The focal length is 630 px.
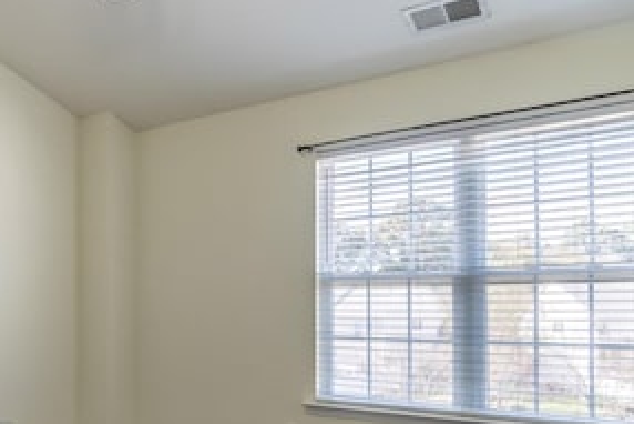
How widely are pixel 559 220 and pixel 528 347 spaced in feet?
2.13

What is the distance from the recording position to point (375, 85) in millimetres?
3962

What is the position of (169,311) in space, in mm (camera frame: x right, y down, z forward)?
(-1070, 719, 4381)

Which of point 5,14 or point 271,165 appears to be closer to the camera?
point 5,14

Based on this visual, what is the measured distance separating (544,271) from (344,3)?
166cm

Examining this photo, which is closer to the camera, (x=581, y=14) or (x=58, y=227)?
(x=581, y=14)

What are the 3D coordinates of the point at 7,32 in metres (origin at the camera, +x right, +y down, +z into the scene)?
(-1.90, -1.11, 3.70)

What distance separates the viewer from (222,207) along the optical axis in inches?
169

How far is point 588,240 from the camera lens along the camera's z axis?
339 centimetres

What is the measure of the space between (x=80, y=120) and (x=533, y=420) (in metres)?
3.56

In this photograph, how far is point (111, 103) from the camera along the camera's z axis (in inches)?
173

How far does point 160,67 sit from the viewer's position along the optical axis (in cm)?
395

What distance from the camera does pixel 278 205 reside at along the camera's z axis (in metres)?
4.13

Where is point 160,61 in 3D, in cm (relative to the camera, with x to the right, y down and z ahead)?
(-98, -92, 389)

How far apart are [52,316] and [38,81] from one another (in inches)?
65.1

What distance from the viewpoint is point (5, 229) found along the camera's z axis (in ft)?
12.8

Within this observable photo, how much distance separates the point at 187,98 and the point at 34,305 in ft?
5.81

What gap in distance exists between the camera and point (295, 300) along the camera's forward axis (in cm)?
399

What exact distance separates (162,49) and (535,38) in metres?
1.98

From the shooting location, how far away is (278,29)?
141 inches

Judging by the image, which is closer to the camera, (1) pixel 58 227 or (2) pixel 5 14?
(2) pixel 5 14
